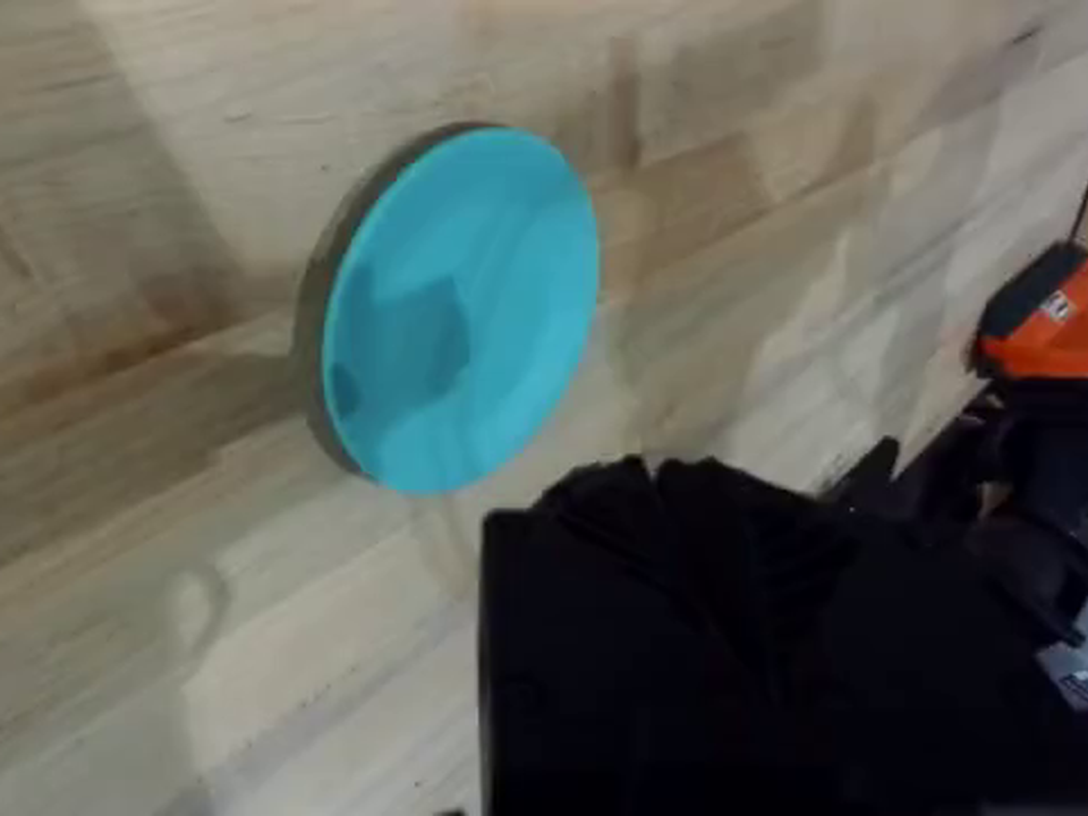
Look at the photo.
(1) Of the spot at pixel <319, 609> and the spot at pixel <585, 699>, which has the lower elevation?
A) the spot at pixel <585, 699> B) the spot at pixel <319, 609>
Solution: B
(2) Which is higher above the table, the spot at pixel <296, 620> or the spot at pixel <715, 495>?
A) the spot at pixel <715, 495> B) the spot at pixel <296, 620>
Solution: A
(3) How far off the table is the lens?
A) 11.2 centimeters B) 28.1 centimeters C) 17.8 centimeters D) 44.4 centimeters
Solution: C
